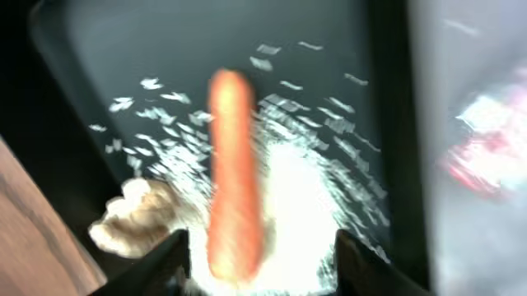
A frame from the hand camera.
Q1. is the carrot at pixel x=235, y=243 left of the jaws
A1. yes

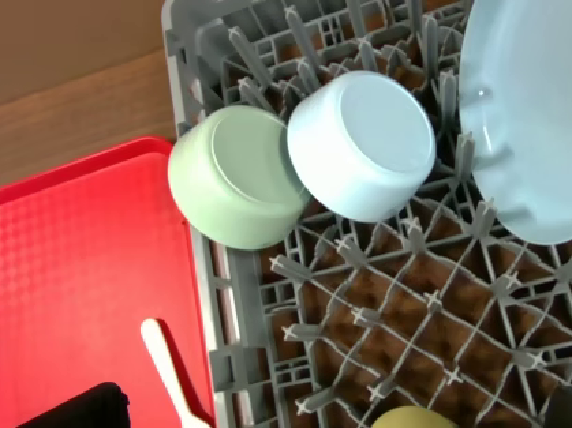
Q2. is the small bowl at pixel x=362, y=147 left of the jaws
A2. no

